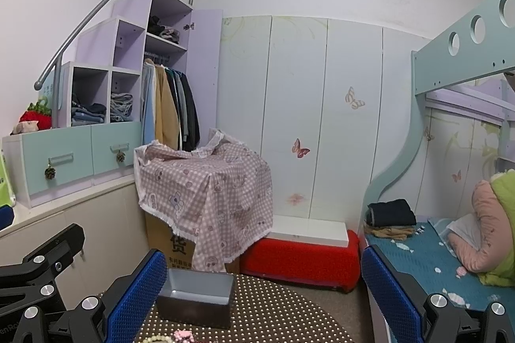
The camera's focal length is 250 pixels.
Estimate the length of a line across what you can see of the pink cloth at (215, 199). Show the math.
Physical span ≈ 71.4 cm
Opposite edges: (174, 150), (252, 243)
Apparent span = √((252 - 174)² + (243 - 150)²) = 121 px
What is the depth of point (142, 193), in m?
1.133
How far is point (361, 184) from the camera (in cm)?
162.4
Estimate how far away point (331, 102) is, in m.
1.548
